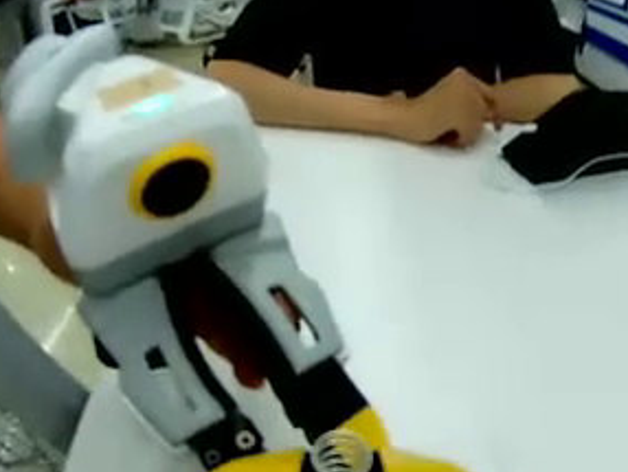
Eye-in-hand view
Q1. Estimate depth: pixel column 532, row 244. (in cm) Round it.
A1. About 37 centimetres.

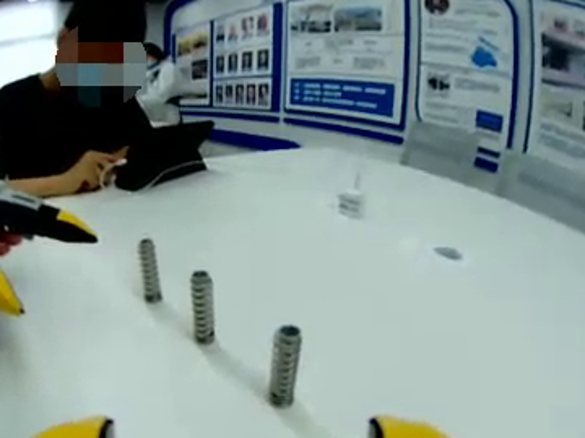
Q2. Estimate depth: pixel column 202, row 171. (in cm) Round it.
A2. About 77 centimetres.

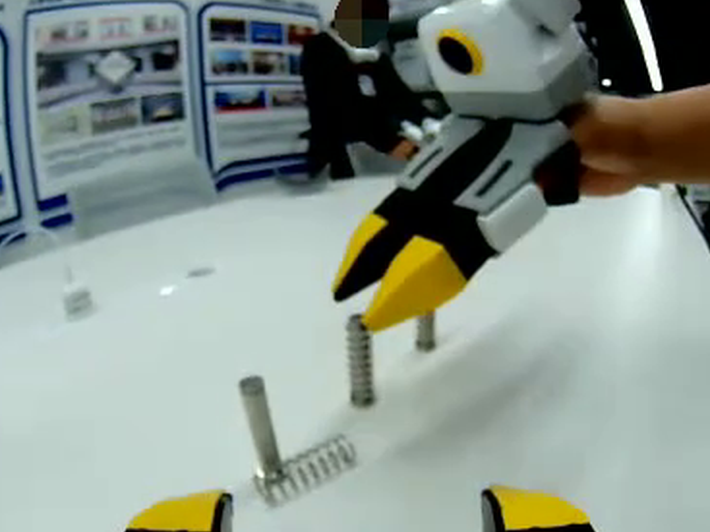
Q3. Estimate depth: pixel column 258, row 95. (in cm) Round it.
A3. About 231 centimetres.

